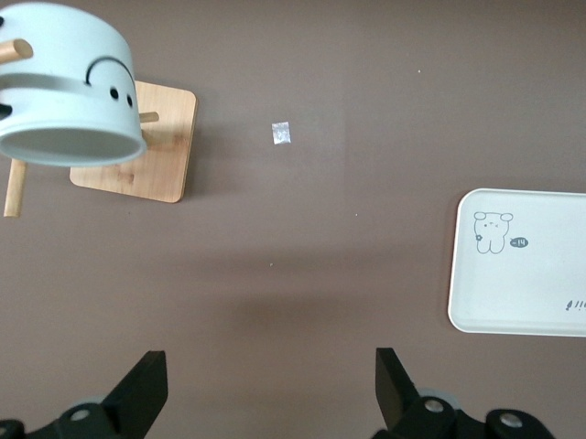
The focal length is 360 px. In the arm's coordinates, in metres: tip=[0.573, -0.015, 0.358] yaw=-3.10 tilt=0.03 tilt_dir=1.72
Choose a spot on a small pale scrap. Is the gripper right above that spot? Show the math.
Small pale scrap: at (281, 136)
Spot straight below the gripper: (288, 236)
Offset right in the image ~ -0.007 m
Offset up in the image ~ 0.145 m
Image right, in the arm's axes = (cos(yaw), sin(yaw)) = (cos(-3.10), sin(-3.10)) = (-0.999, -0.042)
Image up, in the arm's axes = (-sin(yaw), cos(yaw)) = (0.042, -0.999)
Move = offset right * image right + offset up * image up = -0.007 * (-0.999, -0.042) + 0.145 * (0.042, -0.999) = (0.013, -0.145) m
Goal = tip + move = (0.573, -0.015) + (0.013, -0.145) = (0.586, -0.160) m
Length of the move = sqrt(0.013**2 + (-0.145)**2) = 0.146 m
Lined up (within 0.02 m)? 0.146 >= 0.02, so no
